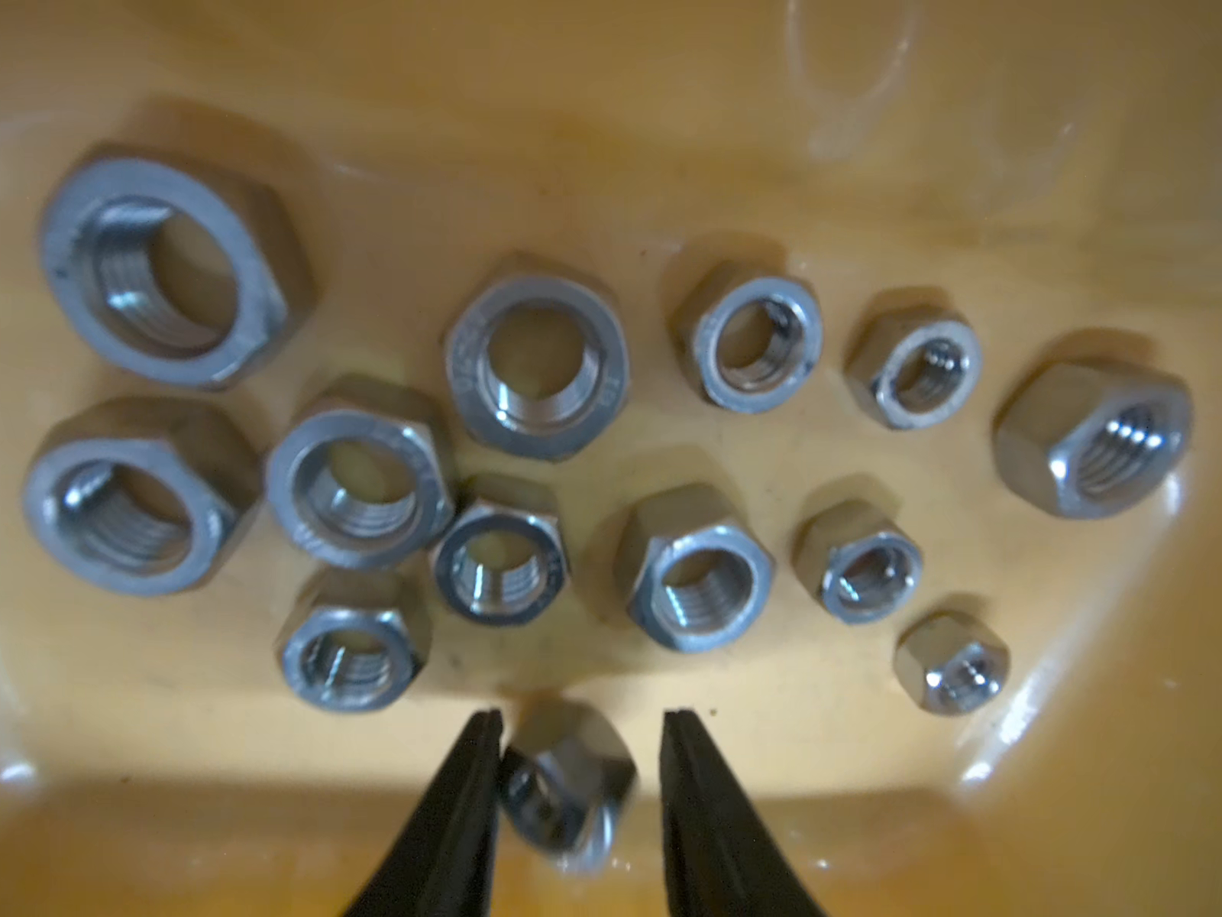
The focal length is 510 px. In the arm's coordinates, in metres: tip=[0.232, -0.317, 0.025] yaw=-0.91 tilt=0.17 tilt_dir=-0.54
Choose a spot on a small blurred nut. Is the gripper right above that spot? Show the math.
Small blurred nut: pixel (564, 782)
Where the gripper would land: (588, 726)
Offset right in the picture ≈ -0.005 m
Offset up in the picture ≈ -0.005 m
Picture right, in the arm's axes = (cos(yaw), sin(yaw)) = (cos(-0.91), sin(-0.91)) = (0.614, -0.790)
Picture up, in the arm's axes = (-sin(yaw), cos(yaw)) = (0.790, 0.614)
Move = offset right * picture right + offset up * picture up = -0.005 * (0.614, -0.790) + (-0.005) * (0.790, 0.614) = (-0.007, 0.001) m
New position = tip + move = (0.232, -0.317) + (-0.007, 0.001) = (0.225, -0.316) m
Length of the move = sqrt((-0.007)^2 + 0.001^2) = 0.007 m
Lined up (within 0.02 m)? 0.007 < 0.02, so yes
